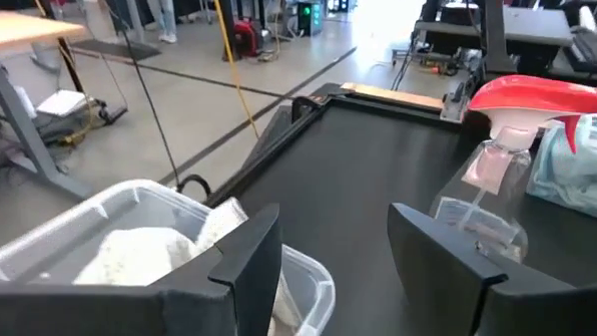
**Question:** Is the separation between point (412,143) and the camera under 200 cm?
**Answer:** yes

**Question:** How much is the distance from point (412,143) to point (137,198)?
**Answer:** Around 56.0 cm, point to point.

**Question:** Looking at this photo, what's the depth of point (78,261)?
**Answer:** It's 31.8 cm away.

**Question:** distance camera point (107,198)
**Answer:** That's 32.2 cm.

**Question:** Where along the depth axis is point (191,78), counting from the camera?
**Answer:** Maybe 373.9 cm.

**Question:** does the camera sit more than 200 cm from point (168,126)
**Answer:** yes

